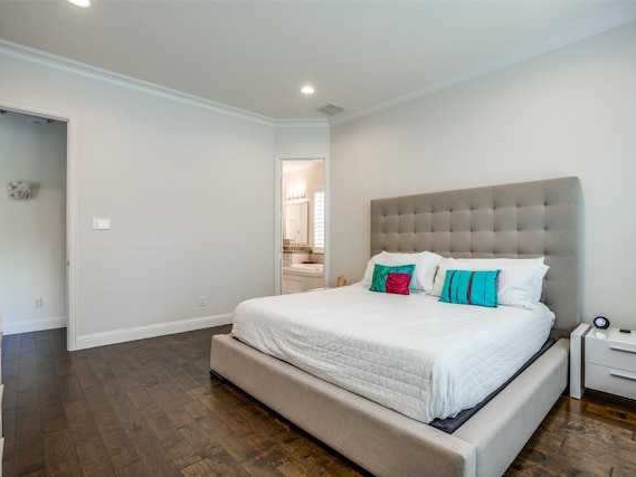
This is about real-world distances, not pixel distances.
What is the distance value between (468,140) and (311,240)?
4.17 metres

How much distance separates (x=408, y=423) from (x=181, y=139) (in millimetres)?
3817

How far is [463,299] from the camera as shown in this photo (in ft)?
8.73

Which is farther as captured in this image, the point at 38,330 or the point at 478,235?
the point at 38,330

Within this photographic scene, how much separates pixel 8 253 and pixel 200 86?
9.71 ft

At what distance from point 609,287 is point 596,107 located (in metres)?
1.38

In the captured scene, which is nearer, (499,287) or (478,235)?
(499,287)

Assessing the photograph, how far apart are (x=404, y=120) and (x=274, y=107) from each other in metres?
1.63

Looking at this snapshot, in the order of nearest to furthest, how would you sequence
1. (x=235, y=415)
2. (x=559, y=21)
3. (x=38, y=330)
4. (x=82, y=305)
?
(x=235, y=415) → (x=559, y=21) → (x=82, y=305) → (x=38, y=330)

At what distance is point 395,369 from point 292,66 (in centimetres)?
290

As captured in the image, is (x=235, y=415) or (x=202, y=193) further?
(x=202, y=193)

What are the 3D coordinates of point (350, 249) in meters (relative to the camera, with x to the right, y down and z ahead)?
(0.43, 0.15, 4.56)

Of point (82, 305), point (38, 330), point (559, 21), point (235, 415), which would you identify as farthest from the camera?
point (38, 330)

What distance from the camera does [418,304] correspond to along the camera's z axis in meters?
2.63

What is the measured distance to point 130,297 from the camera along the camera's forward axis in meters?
3.67

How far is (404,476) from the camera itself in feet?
4.70

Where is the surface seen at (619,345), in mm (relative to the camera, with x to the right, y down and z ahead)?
(1944, 691, 2206)

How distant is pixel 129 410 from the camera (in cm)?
221

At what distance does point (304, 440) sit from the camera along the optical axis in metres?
1.89

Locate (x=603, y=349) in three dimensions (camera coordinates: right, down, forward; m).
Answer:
(1.89, 0.73, 2.27)

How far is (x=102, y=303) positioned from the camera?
3.49m

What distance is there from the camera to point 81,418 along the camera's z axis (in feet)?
6.93

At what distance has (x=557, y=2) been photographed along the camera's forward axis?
2.40 metres
